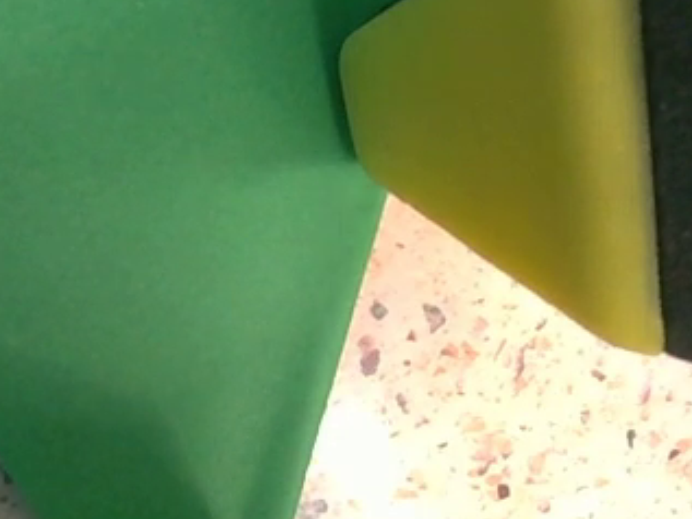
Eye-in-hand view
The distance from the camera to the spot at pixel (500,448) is 11.0 cm.
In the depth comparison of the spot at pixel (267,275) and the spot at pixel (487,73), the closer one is the spot at pixel (487,73).
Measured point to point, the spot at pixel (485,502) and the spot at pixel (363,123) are 5.1 cm apart.
